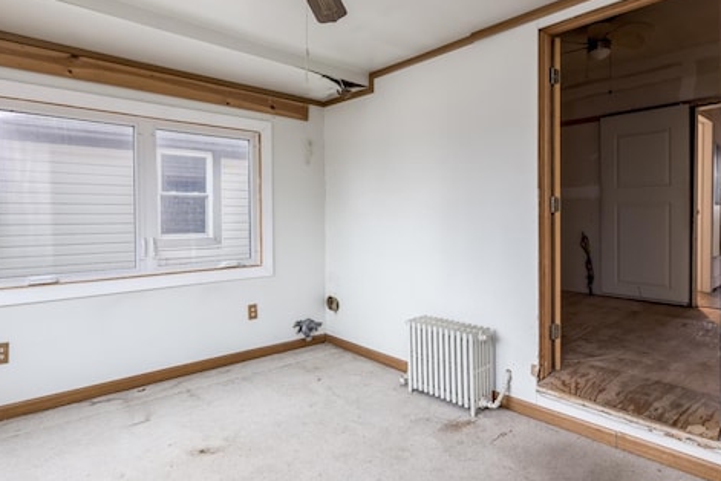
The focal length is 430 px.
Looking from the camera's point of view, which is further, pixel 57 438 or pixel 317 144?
pixel 317 144

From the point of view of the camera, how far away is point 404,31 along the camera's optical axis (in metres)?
2.72

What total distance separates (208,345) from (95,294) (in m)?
0.90

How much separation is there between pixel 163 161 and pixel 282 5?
1.60 meters

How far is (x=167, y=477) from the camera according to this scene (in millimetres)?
2128

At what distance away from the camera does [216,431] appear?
2.55 m

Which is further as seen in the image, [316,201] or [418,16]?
[316,201]

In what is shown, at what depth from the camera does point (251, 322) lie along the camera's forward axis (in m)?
3.78

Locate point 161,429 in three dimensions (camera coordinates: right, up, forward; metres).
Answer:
(-1.13, -1.07, 2.60)

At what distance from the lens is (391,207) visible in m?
3.48

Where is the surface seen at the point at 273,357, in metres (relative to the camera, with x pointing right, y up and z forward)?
(-0.74, -1.00, 3.82)

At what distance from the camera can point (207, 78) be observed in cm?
346

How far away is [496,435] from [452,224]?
52.2 inches

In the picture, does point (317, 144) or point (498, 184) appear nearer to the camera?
point (498, 184)

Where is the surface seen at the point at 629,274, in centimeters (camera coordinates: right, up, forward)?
(288, -36, 448)

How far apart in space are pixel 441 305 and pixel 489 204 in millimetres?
824

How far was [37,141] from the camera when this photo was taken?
9.47 ft

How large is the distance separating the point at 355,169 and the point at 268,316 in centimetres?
150

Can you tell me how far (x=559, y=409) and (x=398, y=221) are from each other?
1.70 meters

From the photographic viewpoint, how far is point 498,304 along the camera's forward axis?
8.93 feet

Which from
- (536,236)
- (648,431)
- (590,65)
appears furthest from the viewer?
(590,65)

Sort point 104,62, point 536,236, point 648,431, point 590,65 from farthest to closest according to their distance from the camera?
point 590,65
point 104,62
point 536,236
point 648,431

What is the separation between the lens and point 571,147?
4959mm
